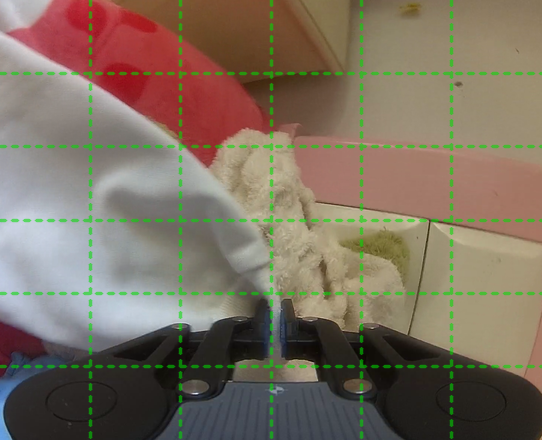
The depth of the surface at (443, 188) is 29.2 cm.
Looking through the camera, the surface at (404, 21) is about 45.8 cm away.
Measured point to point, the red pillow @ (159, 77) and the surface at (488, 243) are 39.5 cm apart.
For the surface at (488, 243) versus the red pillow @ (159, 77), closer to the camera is the red pillow @ (159, 77).
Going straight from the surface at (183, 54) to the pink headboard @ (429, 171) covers 31.0 cm.
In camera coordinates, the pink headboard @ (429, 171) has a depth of 30.2 cm.
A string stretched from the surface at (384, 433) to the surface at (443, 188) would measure 32.6 cm.
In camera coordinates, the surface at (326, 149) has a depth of 36.7 cm.
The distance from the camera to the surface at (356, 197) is 33.5 cm.
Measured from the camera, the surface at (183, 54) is 24.1 cm away.
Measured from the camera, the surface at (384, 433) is 3.8 cm away.
